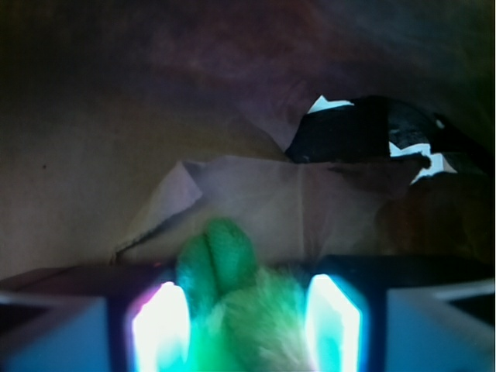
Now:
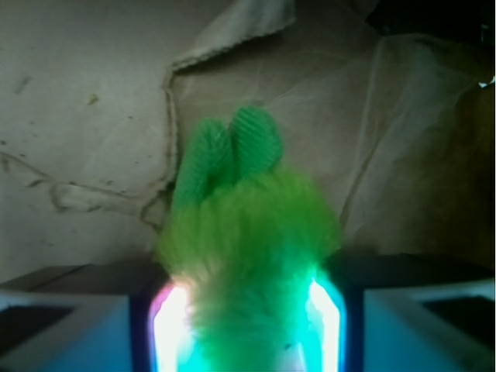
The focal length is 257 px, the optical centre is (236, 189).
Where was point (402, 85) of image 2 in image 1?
[324, 208]
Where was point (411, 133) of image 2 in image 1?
[340, 249]
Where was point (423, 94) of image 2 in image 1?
[343, 214]
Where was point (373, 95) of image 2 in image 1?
[302, 218]
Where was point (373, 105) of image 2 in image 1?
[304, 227]
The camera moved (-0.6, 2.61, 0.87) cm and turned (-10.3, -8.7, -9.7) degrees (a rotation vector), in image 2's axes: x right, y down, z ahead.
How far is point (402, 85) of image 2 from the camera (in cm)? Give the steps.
Match in image 1: (324, 208)
Lens distortion: too large to triangulate
Depth ~ 6.7 cm
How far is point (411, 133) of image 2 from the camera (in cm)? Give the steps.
Match in image 1: (340, 249)
Lens distortion: too large to triangulate
Depth ~ 6.7 cm
